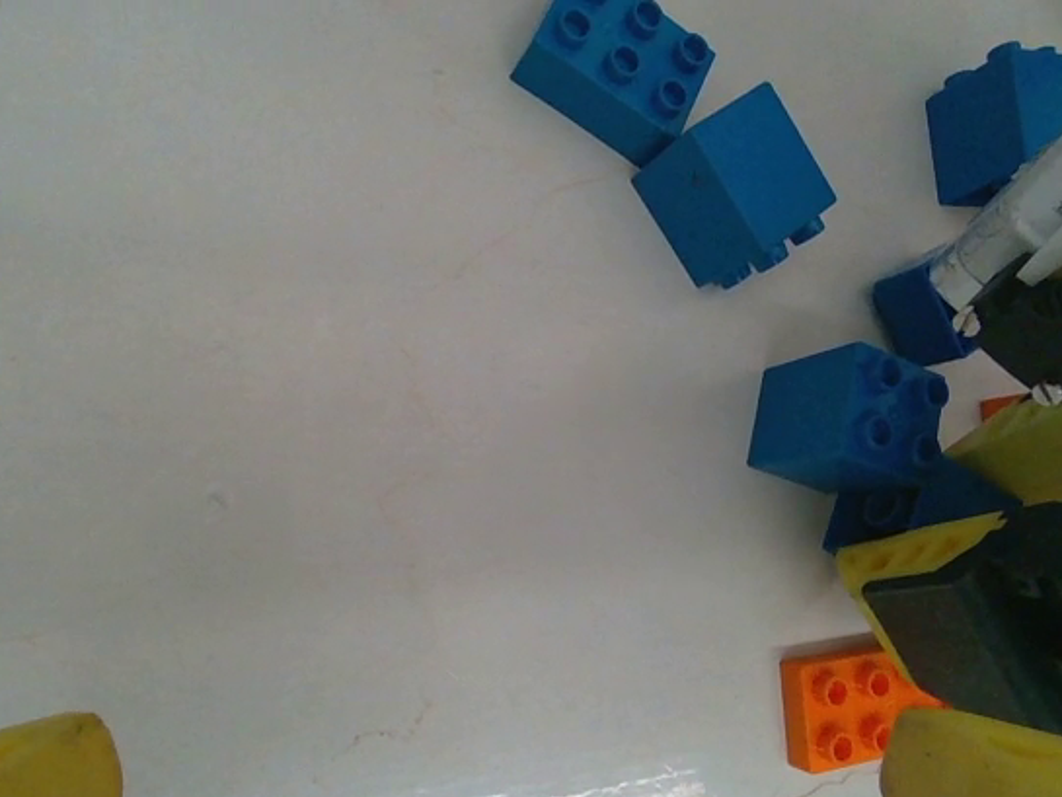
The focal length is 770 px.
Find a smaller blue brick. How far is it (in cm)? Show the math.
Pixel: (739, 189)
Edges: (696, 124), (780, 262)
Size in the image = sqrt((780 - 696)^2 + (262 - 124)^2) = 162 px
True size: about 4.3 cm
Distance = focal length * true size / size in the image = 770 * 4.3 / 162 = 20.4 cm
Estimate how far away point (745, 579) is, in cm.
22.8
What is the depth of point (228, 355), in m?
0.186
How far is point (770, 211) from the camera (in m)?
0.204
